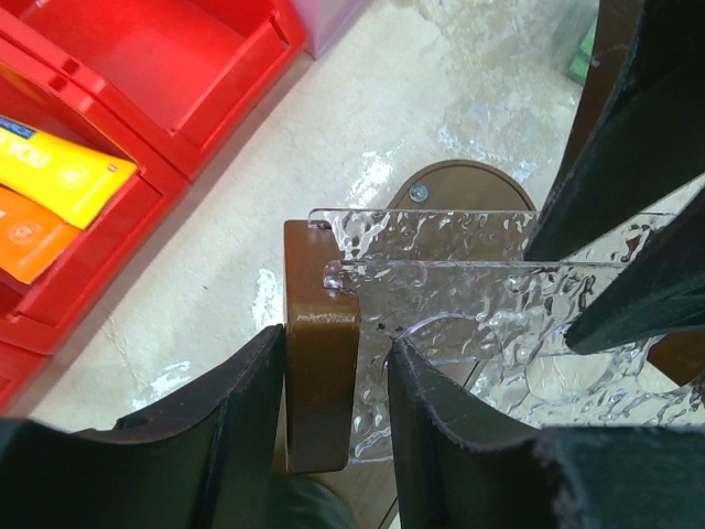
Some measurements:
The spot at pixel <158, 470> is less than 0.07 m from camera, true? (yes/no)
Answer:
Yes.
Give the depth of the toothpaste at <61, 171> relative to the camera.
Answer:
0.23 m.
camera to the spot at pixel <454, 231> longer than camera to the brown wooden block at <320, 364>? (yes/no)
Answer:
Yes.
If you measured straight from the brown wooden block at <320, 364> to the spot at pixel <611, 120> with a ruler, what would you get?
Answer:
0.10 m.
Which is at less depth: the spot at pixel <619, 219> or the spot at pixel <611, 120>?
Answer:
The spot at pixel <611, 120>.
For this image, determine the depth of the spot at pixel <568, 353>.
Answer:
0.14 m.
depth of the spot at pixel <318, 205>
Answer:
0.29 m.
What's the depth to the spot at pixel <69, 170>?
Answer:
0.23 m.
